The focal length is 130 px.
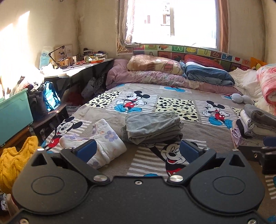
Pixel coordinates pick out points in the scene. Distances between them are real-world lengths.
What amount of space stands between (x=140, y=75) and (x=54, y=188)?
1319 millimetres

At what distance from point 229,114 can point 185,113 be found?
1.103 feet

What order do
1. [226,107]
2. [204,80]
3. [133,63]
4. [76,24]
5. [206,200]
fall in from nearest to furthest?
[206,200]
[226,107]
[204,80]
[133,63]
[76,24]

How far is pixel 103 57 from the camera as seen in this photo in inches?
68.03

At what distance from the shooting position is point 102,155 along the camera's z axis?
416 millimetres

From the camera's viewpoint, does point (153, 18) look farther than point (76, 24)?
No

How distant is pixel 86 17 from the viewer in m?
1.54

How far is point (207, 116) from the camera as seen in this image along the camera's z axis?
72.3cm

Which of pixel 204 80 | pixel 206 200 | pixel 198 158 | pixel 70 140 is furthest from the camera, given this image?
pixel 204 80

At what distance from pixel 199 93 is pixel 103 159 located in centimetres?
100.2

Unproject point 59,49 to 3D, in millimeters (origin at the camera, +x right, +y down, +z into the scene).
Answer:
(-1062, -824, 1335)

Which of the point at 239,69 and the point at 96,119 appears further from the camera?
the point at 239,69

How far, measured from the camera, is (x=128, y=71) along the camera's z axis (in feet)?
4.51

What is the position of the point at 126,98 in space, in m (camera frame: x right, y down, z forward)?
(-0.087, -0.095, 0.970)

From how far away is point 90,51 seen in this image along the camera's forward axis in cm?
176.5

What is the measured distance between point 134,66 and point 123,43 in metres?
0.42

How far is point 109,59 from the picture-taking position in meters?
1.73

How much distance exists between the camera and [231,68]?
134.8 centimetres

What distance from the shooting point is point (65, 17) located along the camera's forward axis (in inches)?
51.70

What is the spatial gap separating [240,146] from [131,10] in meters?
1.80

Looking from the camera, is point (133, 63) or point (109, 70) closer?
point (133, 63)

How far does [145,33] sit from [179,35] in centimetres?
46.5

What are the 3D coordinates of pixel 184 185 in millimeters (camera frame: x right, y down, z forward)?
(24, 39, 56)
